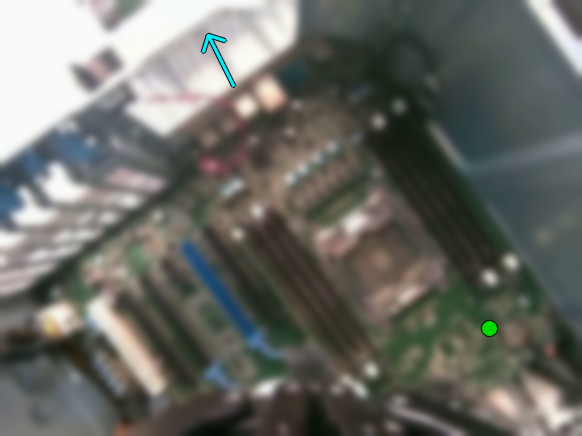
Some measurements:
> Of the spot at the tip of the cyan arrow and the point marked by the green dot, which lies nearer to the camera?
the spot at the tip of the cyan arrow
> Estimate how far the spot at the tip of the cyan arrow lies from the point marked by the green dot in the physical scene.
11.6 inches
